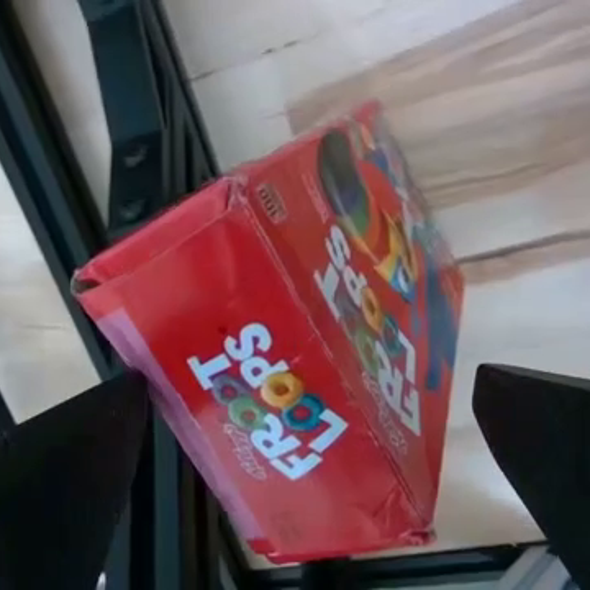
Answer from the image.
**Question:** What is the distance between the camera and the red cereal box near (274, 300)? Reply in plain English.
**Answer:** Somewhere near 0.092 m.

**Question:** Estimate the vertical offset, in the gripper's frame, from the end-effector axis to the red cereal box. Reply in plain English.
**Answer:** Approximately 0.024 m up.

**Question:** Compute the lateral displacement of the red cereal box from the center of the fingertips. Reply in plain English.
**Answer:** Close to 0.007 m left.

